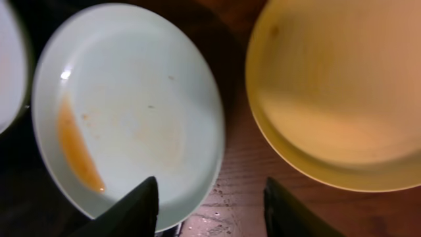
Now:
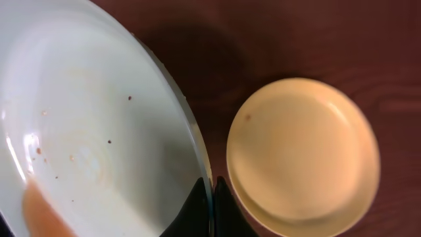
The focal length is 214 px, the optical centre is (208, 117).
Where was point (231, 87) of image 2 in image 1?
out of view
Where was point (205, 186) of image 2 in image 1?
on the gripper
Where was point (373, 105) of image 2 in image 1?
out of view
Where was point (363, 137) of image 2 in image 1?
out of view
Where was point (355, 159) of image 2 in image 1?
out of view
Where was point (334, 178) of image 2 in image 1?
out of view
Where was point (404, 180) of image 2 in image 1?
out of view
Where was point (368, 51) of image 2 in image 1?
out of view
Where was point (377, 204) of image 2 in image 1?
out of view
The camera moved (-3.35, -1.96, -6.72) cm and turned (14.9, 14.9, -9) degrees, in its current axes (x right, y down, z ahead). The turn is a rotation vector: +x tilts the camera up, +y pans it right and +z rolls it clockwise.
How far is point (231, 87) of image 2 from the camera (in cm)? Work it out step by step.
Same point in image 1: out of view, so can't triangulate
Depth ≈ 27.8 cm
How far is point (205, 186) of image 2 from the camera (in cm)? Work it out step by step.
Same point in image 1: it moves with the camera, so can't triangulate
Depth ≈ 8.4 cm
